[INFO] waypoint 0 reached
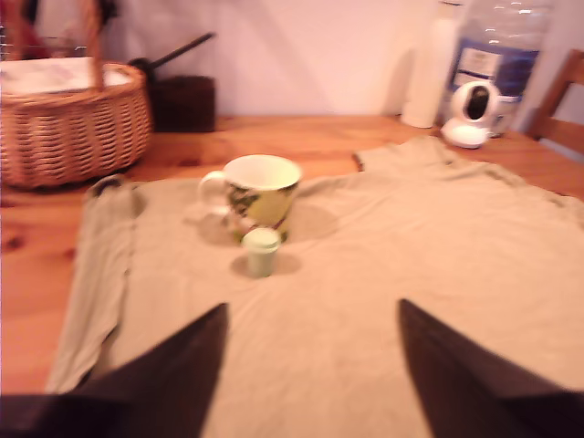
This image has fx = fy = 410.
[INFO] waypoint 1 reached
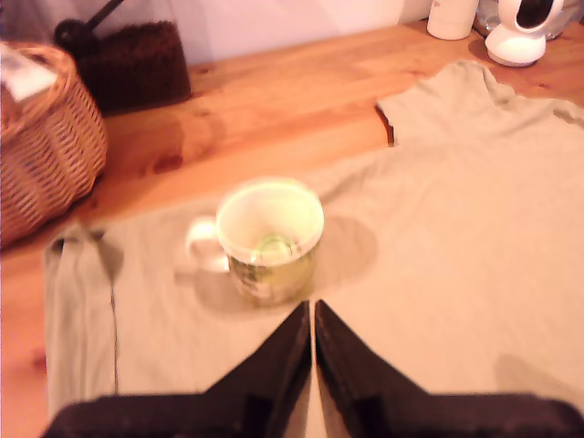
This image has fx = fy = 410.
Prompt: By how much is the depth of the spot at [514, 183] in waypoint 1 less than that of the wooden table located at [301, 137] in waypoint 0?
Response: 0.324 meters

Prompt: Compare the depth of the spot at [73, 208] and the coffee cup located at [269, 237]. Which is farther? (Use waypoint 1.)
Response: the spot at [73, 208]

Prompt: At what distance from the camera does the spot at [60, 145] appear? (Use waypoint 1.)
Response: 0.385 meters

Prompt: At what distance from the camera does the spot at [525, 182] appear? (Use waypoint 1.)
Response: 0.438 meters

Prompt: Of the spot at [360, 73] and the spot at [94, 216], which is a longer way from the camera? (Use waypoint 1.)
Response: the spot at [360, 73]

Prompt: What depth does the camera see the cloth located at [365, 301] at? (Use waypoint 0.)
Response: 0.401 meters

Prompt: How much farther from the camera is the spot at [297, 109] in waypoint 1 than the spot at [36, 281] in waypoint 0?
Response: 0.160 meters

